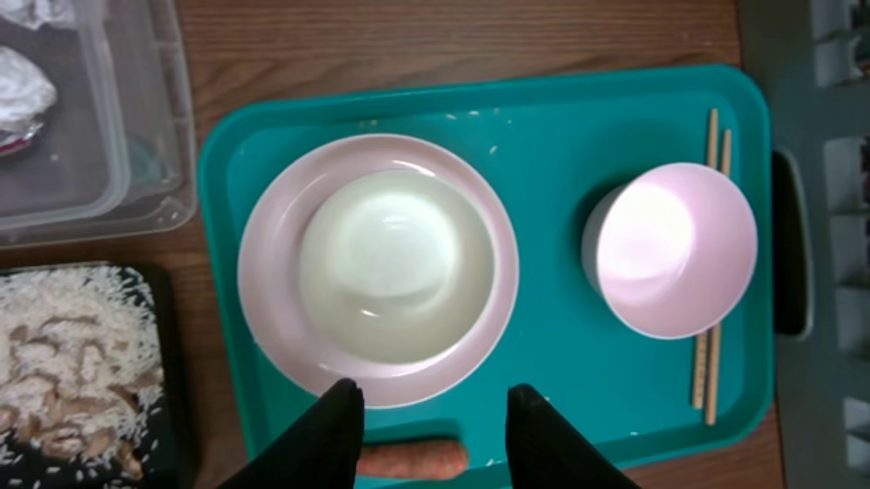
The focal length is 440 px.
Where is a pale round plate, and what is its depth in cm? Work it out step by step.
Position in the image: (306, 355)
Endpoints: (244, 237), (512, 301)
Span in pixels = sqrt((512 - 244)^2 + (301 - 237)^2) = 276 px
Physical span ≈ 18.6 cm
Distance from the camera = focal length * physical span / span in pixels = 440 * 18.6 / 276 = 29.7 cm
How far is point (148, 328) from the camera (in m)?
0.296
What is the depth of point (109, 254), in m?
0.290
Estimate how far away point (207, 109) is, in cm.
28.9
